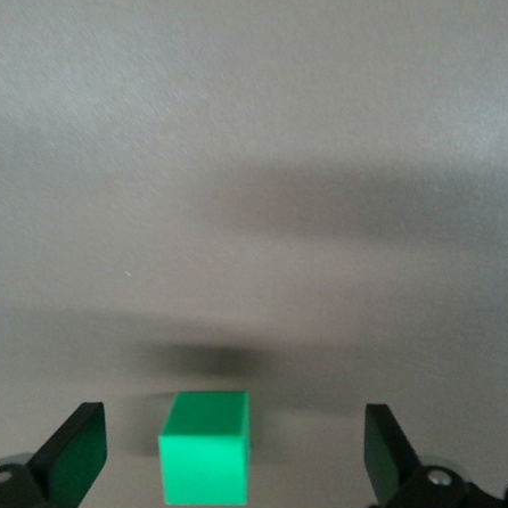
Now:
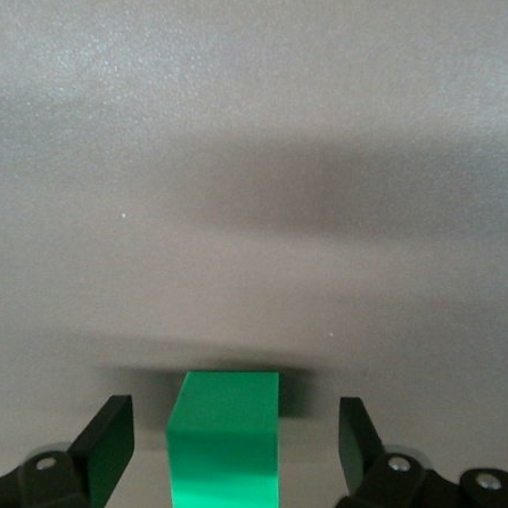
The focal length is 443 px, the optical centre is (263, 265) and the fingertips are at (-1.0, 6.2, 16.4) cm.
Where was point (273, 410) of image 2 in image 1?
[243, 425]
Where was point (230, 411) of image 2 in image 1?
[210, 425]
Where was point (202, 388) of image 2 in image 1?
[188, 407]
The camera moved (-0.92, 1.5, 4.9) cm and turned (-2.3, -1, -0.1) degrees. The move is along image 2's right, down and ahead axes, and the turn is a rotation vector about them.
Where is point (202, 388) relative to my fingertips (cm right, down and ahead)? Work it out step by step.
Same point in image 1: (188, 407)
Lens distortion: small
With the camera's turn undone = (188, 407) rotated by (2.3, 1, 0.1) degrees = (197, 387)
Shift in x = 197 − 202 = -5 px, too small to triangulate
Estimated depth ≈ 15.7 cm
Right of the camera = (x − centre x) × depth ÷ focal length = (202 − 263) × 15.7 ÷ 443 = -2.2 cm
Down from the camera = (y − centre y) × depth ÷ focal length = (388 − 265) × 15.7 ÷ 443 = 4.4 cm
Offset = (right, down, depth) − fingertips = (-2.2, 4.4, 15.7) − (-1.0, 6.2, 16.4) = (-1.2, -1.8, -0.7) cm
Would closing now pinch that exact spot? no
